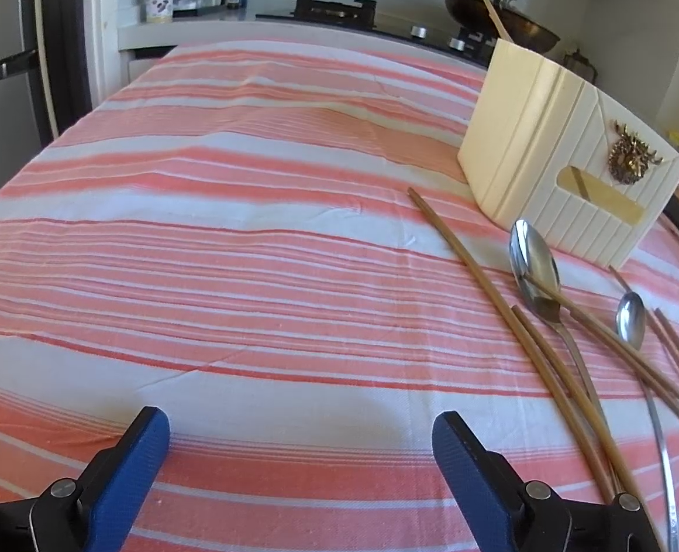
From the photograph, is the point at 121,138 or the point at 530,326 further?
the point at 121,138

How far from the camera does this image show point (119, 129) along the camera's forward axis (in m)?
0.254

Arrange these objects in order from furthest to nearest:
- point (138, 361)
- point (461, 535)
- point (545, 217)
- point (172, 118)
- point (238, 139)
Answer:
point (172, 118) → point (238, 139) → point (545, 217) → point (138, 361) → point (461, 535)

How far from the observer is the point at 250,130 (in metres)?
0.265

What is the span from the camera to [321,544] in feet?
0.289

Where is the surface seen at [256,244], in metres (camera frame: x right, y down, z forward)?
(-0.041, -0.016, 0.176)

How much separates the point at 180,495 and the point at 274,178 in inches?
7.29

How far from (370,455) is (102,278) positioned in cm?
13.9

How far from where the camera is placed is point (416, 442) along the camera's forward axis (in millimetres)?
120

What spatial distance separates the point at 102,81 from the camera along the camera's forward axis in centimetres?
50.0

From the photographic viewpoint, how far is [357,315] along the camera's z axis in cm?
15.7

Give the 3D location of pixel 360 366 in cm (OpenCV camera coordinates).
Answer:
(0.9, 3.5, 13.9)

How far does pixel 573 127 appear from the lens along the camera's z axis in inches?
7.09

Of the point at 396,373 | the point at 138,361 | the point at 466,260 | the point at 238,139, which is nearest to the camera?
the point at 138,361

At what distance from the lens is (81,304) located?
129 mm

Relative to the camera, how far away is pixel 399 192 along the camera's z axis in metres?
0.239

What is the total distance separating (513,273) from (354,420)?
145 mm

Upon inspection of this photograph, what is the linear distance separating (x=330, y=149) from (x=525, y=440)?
0.231 meters

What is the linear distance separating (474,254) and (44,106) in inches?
32.03

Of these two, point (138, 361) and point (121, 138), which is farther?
point (121, 138)

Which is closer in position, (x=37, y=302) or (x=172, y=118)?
(x=37, y=302)

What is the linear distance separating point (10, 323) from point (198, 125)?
21.5cm

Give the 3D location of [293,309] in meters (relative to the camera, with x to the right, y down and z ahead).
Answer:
(-0.019, 0.014, 0.152)
